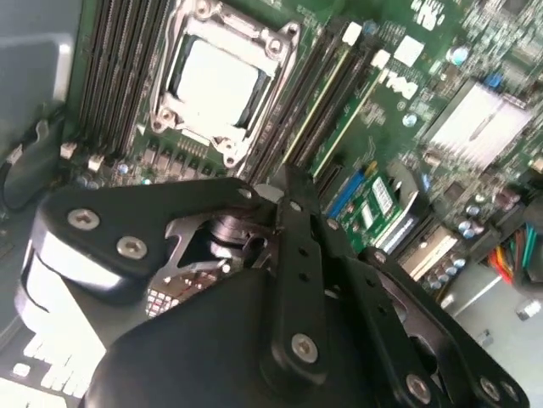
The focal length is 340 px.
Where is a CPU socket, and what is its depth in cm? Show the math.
Location: (225, 68)
Endpoints: (158, 67), (276, 98)
Apparent span = √((276 - 158)² + (98 - 67)²) = 122 px
Physical span ≈ 7.7 cm
Depth = focal length · physical span / apparent span = 340 · 7.7 / 122 = 21.5 cm
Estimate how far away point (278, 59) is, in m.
0.20
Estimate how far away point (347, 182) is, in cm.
24.7
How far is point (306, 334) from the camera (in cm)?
6.9
